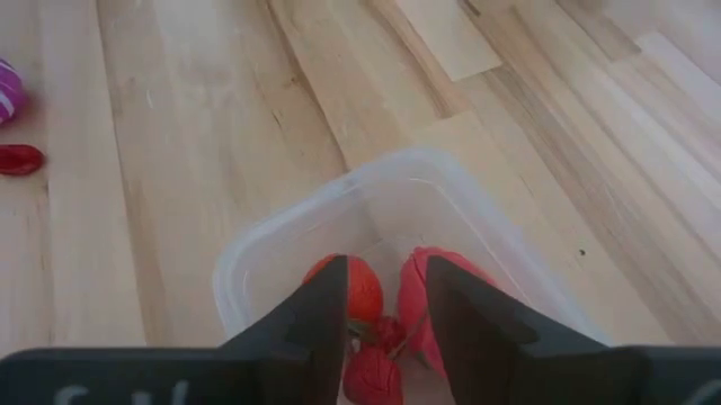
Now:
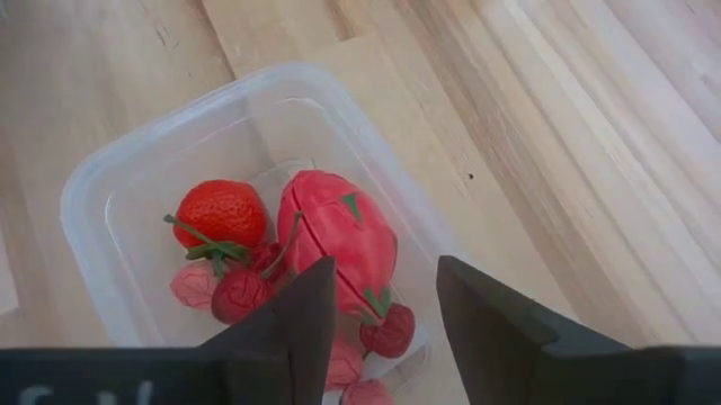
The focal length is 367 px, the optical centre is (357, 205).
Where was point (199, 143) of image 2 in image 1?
[327, 222]
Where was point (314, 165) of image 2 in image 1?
[424, 241]
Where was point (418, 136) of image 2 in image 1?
[523, 211]
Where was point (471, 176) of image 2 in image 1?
[582, 251]
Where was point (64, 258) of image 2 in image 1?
[189, 324]
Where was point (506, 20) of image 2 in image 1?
[602, 96]
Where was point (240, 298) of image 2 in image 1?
[375, 381]
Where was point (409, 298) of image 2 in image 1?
hidden
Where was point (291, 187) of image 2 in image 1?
[413, 264]
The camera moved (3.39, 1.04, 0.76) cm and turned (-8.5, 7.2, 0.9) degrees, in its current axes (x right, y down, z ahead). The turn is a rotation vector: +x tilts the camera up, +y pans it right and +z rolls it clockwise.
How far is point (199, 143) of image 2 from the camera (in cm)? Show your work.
In image 1: (327, 222)
Lens distortion: small
Without the rotation = (327, 222) rotated by (8.5, -7.2, -0.9) degrees = (279, 168)
Disparity in x = 279 - 199 = 80 px
Pixels from centre = 279 - 357 = -78 px
Depth = (focal length · move right - pixels from centre · move ahead) / disparity = (367 · 3.39 - (-78) · 0.76) / 80 = (1244.13 - (-59.28)) / 80 = 1303.41 / 80 = 16.3 cm
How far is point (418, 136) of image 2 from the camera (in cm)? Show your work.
In image 1: (523, 211)
Lens distortion: small
Without the rotation = (523, 211) rotated by (8.5, -7.2, -0.9) degrees = (471, 155)
Disparity in x = 471 - 418 = 53 px
Pixels from centre = 471 - 357 = 114 px
Depth = (focal length · move right - pixels from centre · move ahead) / disparity = (367 · 3.39 - 114 · 0.76) / 53 = (1244.13 - 86.64) / 53 = 1157.49 / 53 = 21.8 cm
